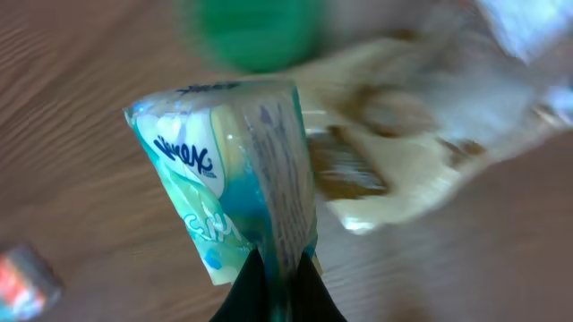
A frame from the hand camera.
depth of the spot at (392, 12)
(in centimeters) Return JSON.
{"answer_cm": 19.6}

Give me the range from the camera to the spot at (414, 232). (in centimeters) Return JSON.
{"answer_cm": 25.2}

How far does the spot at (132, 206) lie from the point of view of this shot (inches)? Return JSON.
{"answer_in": 11.6}

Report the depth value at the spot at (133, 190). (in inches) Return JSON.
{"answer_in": 11.3}

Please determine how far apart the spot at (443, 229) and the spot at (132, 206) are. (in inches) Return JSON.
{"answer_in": 11.6}

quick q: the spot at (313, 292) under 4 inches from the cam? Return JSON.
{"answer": true}

